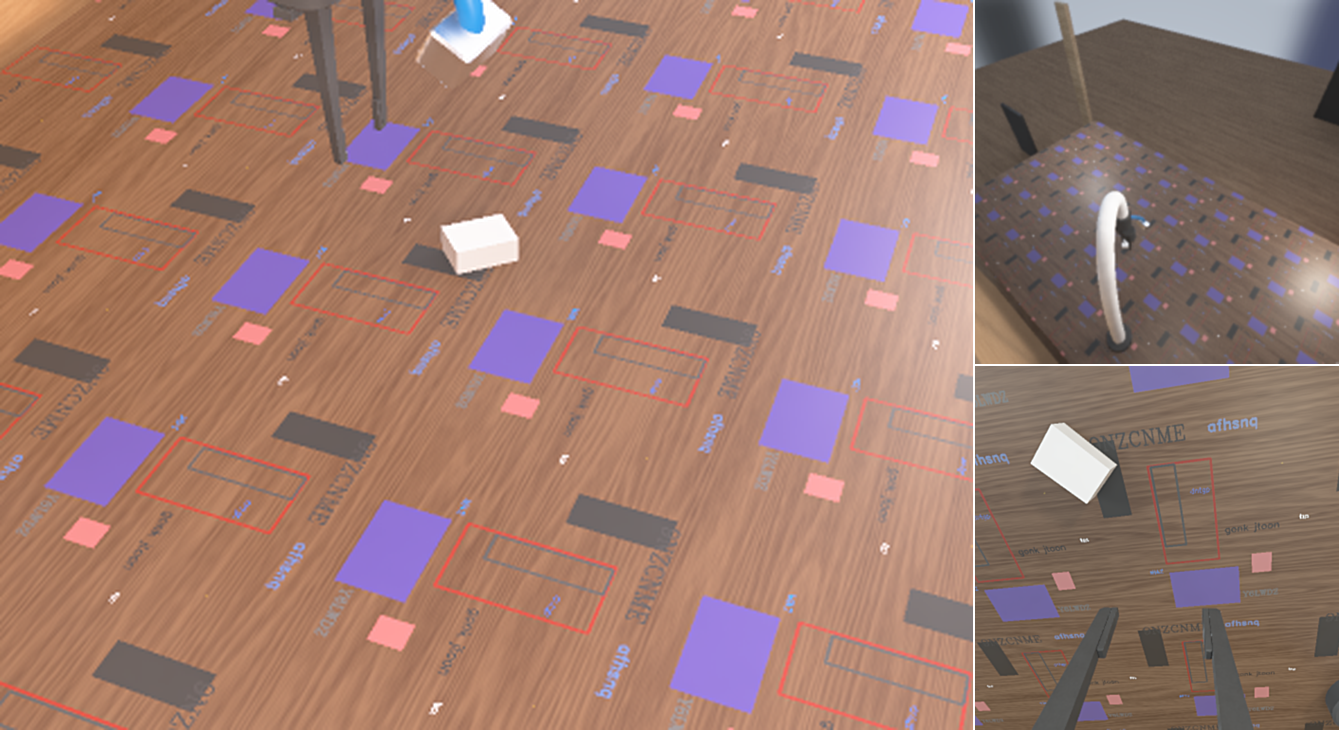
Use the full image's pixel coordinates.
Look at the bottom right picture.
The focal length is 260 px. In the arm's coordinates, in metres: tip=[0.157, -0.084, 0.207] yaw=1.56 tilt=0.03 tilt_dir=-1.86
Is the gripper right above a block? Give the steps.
Block: at (1072, 462)
Going straight down, the gripper lands at: (1177, 514)
Error right in the picture ~ -0.065 m
Error up in the picture ~ 0.041 m
Picture right, in the arm's axes = (cos(yaw), sin(yaw)) = (cos(1.56), sin(1.56)) = (0.011, 1.000)
Picture up, in the arm's axes = (-sin(yaw), cos(yaw)) = (-1.000, 0.011)
Move = error right * picture right + error up * picture up = -0.065 * (0.011, 1.000) + 0.041 * (-1.000, 0.011) = (-0.042, -0.065) m
Target = tip + move = (0.157, -0.084) + (-0.042, -0.065) = (0.115, -0.149) m
Length of the move = sqrt((-0.042)**2 + (-0.065)**2) = 0.077 m
Lined up (within 0.02 m)? 0.077 >= 0.02, so no
